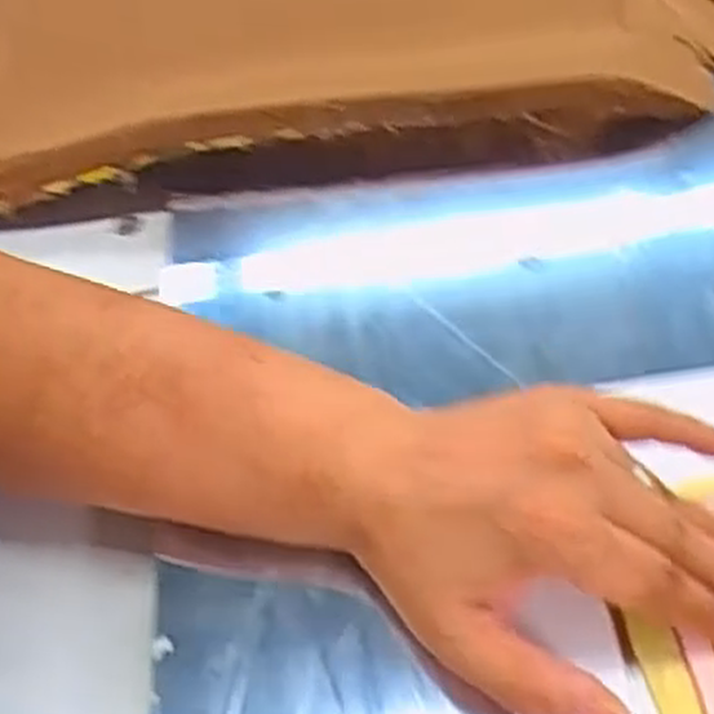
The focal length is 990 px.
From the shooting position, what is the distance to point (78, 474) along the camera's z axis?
37.8cm

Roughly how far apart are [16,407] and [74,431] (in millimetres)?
24

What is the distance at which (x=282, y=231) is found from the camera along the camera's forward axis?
0.543 metres

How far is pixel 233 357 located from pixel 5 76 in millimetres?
303

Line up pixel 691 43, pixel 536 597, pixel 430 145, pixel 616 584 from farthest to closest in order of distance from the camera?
pixel 691 43, pixel 430 145, pixel 536 597, pixel 616 584

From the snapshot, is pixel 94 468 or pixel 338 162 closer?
pixel 94 468

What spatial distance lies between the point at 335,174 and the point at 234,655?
265mm

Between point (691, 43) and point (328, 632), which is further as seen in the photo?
point (691, 43)

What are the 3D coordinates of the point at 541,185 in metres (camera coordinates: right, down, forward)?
(0.099, -0.092, 0.525)

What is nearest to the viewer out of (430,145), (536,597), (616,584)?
(616,584)

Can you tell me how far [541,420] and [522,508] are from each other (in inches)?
1.52

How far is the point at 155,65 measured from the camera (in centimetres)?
57.4

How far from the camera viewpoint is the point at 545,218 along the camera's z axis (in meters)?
0.533

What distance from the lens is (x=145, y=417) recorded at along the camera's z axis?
37.1 cm

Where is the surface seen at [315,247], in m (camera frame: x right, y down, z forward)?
(-0.022, -0.061, 0.547)

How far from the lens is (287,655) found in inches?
13.84

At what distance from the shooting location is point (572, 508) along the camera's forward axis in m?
0.307

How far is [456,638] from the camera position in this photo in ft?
1.060

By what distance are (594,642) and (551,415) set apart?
0.259 feet

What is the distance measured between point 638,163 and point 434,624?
0.296m

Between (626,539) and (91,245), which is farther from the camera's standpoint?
(91,245)

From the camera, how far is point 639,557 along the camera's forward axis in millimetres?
315

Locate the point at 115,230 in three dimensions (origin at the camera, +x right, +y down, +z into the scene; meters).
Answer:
(-0.128, -0.068, 0.533)
